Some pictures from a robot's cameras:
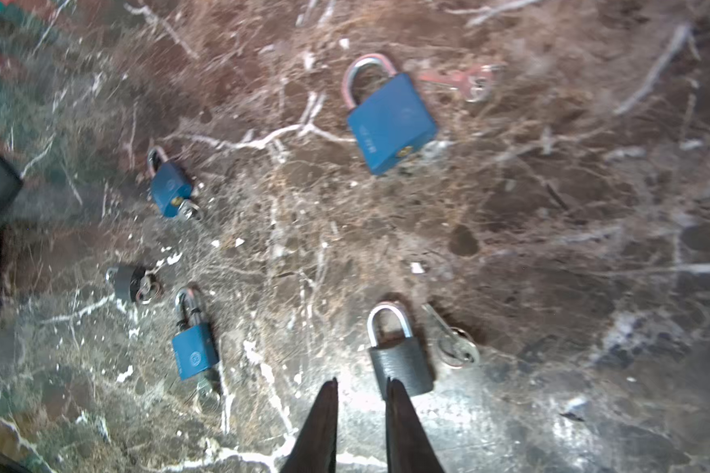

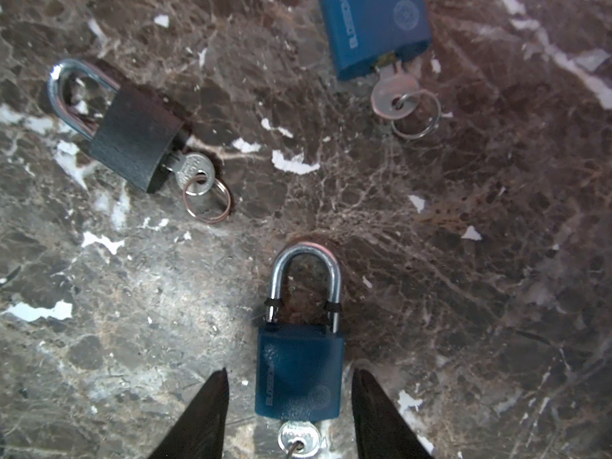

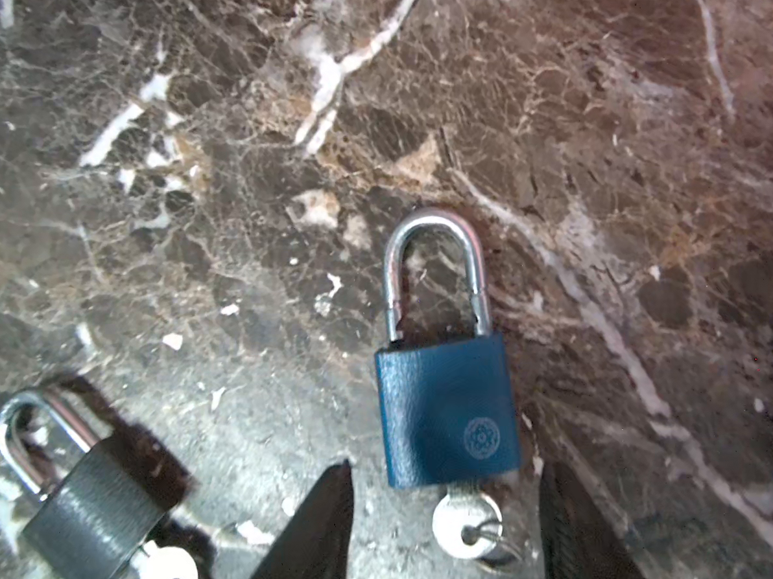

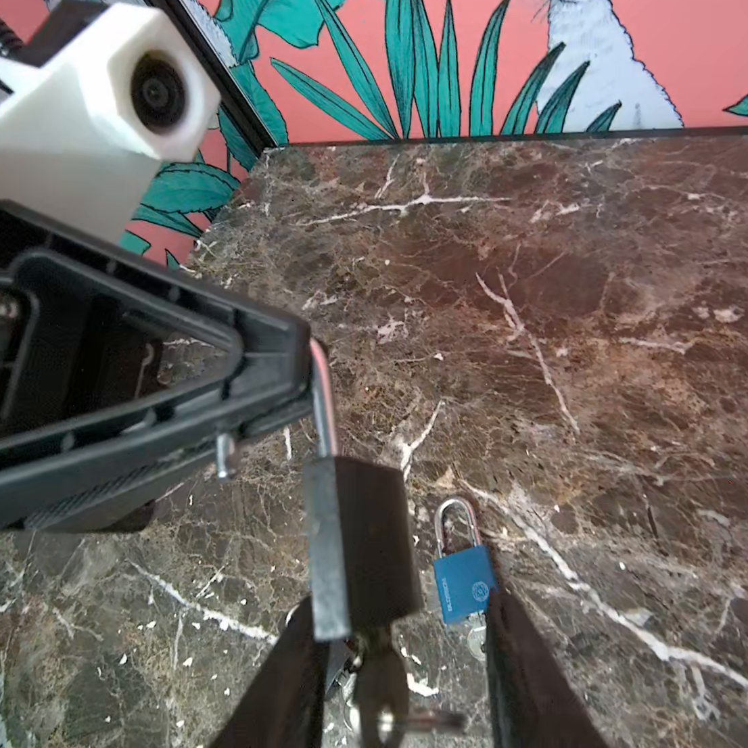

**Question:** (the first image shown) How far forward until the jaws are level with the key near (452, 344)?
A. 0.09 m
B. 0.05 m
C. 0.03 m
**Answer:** B.

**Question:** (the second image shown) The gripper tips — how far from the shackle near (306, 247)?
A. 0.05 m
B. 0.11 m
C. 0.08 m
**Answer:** A.

